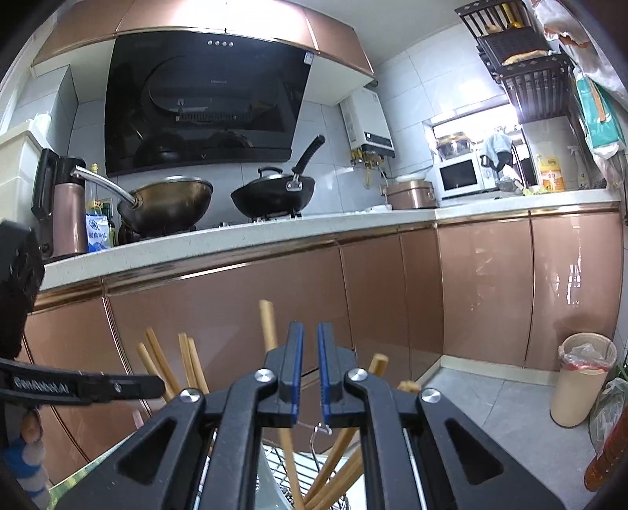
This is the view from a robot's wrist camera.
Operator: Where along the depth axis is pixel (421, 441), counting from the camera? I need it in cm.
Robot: Pixel (421, 441) sits about 5.4 centimetres away.
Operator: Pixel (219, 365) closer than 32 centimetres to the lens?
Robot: no
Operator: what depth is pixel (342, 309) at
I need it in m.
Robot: Maybe 0.638 metres.
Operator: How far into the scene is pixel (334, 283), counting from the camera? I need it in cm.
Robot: It's about 62.4 centimetres away.
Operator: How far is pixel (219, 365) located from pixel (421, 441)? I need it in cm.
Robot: My estimate is 48.0 centimetres.
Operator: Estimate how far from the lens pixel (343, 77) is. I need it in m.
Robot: Around 1.035 metres.
